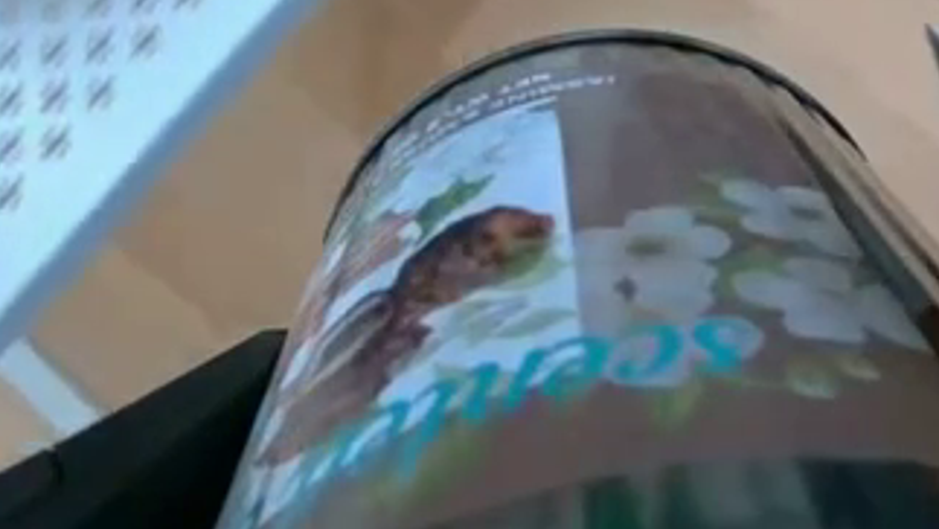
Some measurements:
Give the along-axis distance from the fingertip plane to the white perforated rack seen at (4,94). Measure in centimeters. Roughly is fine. 12cm.
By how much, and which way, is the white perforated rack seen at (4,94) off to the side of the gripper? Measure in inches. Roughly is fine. Left by 5in.
